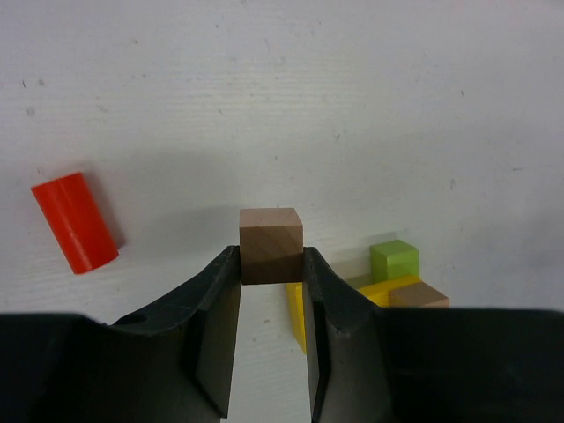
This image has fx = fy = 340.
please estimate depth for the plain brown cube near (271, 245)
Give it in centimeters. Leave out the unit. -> 13.6
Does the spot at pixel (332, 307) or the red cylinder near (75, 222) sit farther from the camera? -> red cylinder near (75, 222)
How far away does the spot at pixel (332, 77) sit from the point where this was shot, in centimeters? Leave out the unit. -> 21.8
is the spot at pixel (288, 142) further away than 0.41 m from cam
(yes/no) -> No.
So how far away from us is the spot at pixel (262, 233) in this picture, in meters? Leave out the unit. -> 0.135
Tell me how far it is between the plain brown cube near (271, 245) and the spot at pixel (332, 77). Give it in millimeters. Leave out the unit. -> 133
